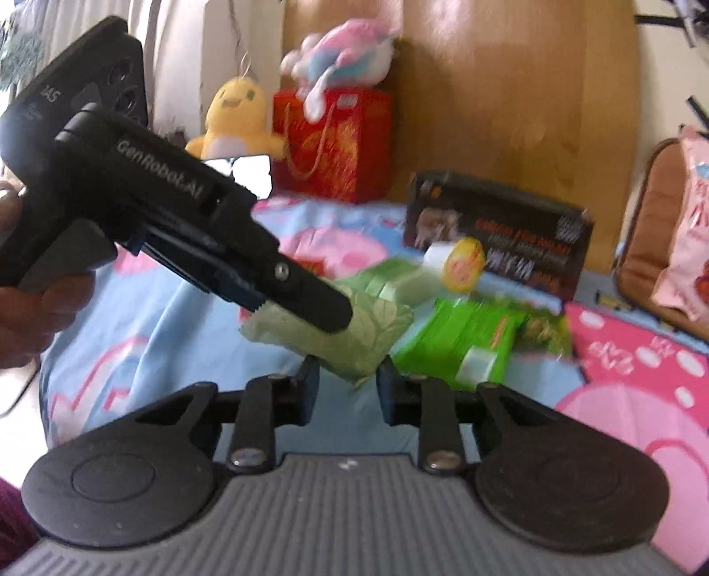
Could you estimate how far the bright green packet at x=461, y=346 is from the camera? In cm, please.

About 18.9 cm.

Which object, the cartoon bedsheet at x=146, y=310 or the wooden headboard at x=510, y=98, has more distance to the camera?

It would be the wooden headboard.

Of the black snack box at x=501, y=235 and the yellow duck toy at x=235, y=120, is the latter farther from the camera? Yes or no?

yes

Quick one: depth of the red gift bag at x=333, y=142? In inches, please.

20.5 in from the camera.

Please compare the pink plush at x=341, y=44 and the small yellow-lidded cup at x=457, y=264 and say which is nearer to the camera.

Pretty sure it's the small yellow-lidded cup.

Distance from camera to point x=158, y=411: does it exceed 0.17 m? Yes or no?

no

